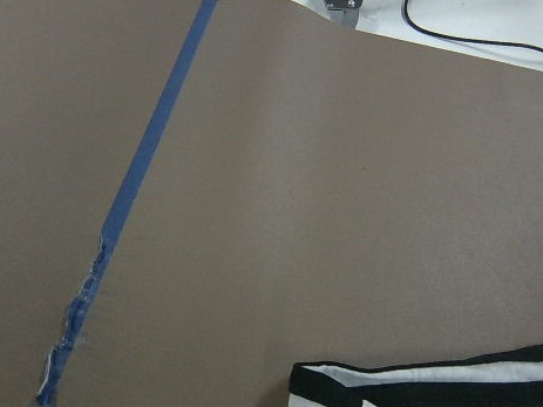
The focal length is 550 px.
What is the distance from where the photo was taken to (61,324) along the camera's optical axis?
244 mm

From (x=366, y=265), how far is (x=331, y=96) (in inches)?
4.59

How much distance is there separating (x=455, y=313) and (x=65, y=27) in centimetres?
29.1

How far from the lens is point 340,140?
325mm

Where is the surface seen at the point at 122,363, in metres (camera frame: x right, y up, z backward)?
(-0.067, -0.071, -0.237)

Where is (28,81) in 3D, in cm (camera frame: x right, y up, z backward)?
(-14.5, 7.3, -32.3)

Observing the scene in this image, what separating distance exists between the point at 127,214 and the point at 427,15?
1.379 ft

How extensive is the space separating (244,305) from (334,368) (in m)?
0.051

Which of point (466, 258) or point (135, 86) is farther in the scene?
point (135, 86)

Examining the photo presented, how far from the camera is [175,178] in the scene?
296 mm

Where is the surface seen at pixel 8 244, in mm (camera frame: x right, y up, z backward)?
(-130, -20, -263)

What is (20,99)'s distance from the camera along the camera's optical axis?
1.033ft

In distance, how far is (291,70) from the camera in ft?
1.153

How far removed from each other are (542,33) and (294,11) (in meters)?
0.327

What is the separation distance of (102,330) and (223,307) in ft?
0.187

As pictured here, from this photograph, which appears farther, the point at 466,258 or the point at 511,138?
the point at 511,138

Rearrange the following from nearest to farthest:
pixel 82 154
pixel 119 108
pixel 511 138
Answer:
pixel 82 154 < pixel 119 108 < pixel 511 138

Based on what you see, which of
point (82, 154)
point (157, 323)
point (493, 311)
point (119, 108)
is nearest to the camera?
point (157, 323)

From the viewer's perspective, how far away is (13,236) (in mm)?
266

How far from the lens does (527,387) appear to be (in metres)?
0.250

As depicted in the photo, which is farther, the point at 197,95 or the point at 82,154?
the point at 197,95

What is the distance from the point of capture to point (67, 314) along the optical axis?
0.246 m

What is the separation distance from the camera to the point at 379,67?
1.190ft
